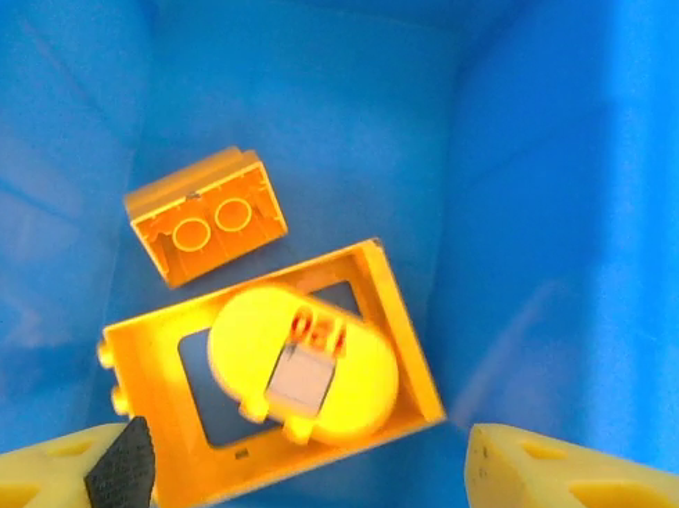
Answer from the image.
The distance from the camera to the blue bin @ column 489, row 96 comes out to 18 cm.
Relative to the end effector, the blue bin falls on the right.
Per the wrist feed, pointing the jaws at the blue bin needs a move up.
